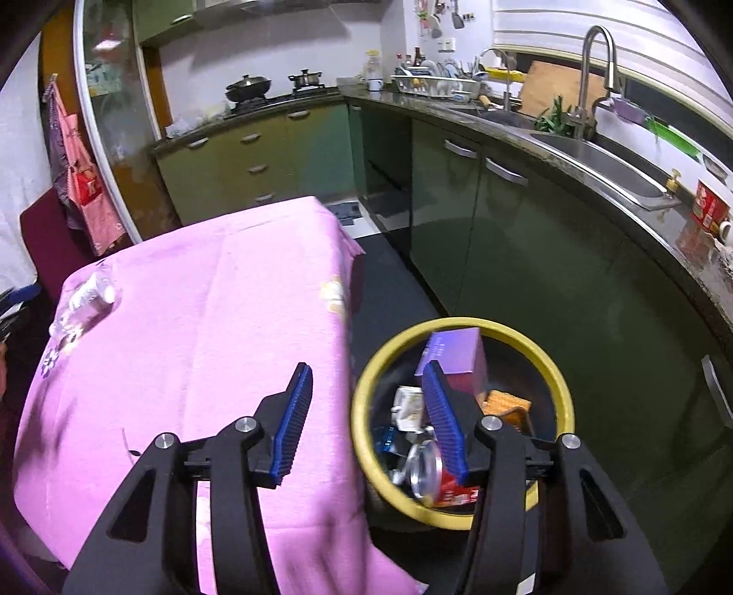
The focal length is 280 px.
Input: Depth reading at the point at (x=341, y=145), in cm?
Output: 162.9 cm.
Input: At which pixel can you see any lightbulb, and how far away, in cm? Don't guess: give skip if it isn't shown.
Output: skip
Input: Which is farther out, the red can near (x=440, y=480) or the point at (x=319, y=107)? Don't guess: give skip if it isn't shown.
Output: The point at (x=319, y=107).
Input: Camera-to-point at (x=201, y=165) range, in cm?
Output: 141.1 cm.
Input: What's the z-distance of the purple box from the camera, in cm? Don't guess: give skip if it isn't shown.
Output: 26.2 cm.
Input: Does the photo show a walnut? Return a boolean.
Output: False
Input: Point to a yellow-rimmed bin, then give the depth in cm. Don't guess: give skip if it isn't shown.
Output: (x=556, y=380), 25.1 cm
